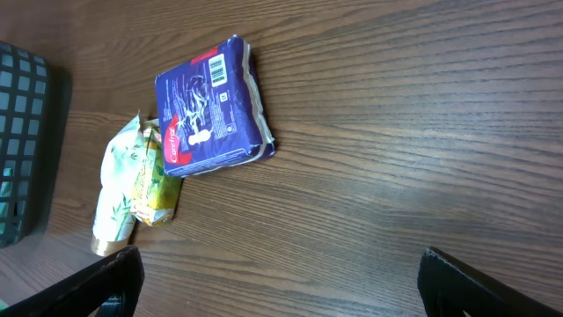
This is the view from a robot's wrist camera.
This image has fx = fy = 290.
**If the gripper's shell got scuffed by the purple packet at [214, 128], which side, right or left in the camera's view, would the scuff most likely be on?
Options: right | left**
left

**Seen from the wrist camera, should the robot steer its gripper right or left to retreat from the barcode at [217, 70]?
Options: right | left**
right

**To nudge the barcode with the gripper, which way should the gripper head, right or left, from the camera's view?
Options: right | left**
left

